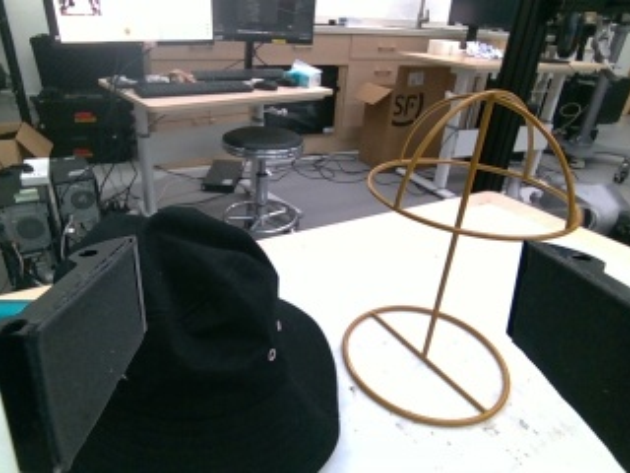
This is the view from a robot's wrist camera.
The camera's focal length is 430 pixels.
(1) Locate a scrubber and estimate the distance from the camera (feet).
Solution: not in this picture
(2) Who's farther from the camera here, the spot at (319, 186) or the spot at (207, 426)?
Solution: spot at (319, 186)
(3) Locate the hat and estimate the distance from the camera (feet).
Solution: (223, 326), 0.9 ft
(4) What's the distance between the spot at (247, 217) and the spot at (85, 40) (feet)? Just the number.
Solution: 3.0
